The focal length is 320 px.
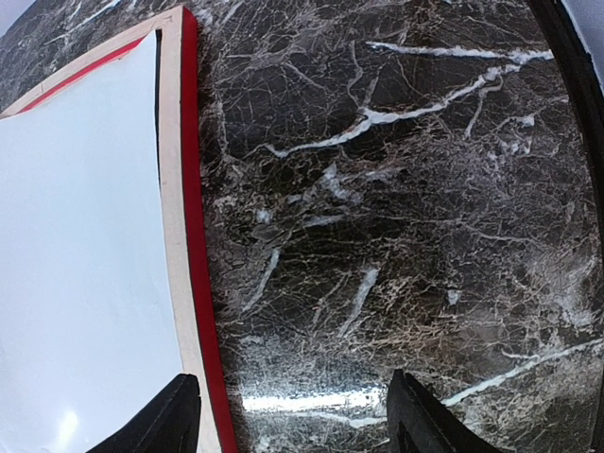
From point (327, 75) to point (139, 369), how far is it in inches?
9.13

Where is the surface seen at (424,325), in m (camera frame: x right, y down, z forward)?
(0.065, 0.052, 0.158)

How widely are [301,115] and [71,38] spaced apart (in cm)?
26.4

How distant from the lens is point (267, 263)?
178 millimetres

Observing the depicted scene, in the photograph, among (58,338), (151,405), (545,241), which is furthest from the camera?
(58,338)

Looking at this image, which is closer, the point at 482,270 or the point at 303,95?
the point at 482,270

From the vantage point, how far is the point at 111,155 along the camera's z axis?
0.199 meters

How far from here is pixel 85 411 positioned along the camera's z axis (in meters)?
0.215

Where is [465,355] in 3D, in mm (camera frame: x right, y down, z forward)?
(89, 70, 152)

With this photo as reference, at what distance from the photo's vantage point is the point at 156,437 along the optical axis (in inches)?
2.41

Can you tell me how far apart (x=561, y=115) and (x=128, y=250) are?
0.285 meters

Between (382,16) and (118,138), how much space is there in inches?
7.50

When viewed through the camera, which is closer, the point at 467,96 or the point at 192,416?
the point at 192,416

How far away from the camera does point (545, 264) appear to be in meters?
0.142

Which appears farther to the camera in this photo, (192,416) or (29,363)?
(29,363)

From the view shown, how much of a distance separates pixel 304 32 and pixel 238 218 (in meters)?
0.119

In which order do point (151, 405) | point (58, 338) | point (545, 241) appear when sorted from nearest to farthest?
1. point (151, 405)
2. point (545, 241)
3. point (58, 338)

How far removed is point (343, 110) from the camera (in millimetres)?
168

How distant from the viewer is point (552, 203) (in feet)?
0.462

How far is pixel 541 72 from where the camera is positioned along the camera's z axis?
0.140m

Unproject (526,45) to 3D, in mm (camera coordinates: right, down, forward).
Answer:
(136, -108, 141)

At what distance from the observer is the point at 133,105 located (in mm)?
191

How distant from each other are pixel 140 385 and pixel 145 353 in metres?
0.030
